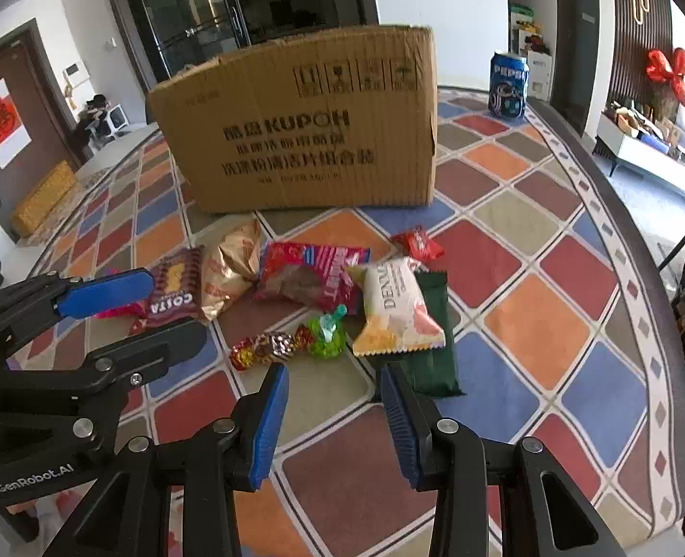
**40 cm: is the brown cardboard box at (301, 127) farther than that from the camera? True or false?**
False

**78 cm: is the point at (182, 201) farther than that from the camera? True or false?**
False

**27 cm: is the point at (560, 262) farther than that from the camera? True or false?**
False

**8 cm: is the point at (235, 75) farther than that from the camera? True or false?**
True

